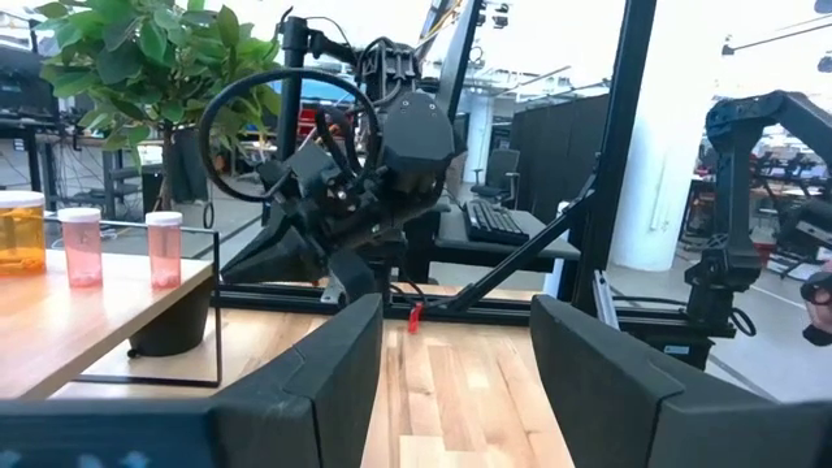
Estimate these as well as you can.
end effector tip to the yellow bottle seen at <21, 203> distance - 411mm.
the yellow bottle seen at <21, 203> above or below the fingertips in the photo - Above.
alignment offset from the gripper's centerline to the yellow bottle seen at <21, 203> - 337mm left, 35mm down.
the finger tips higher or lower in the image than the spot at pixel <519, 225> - Lower.
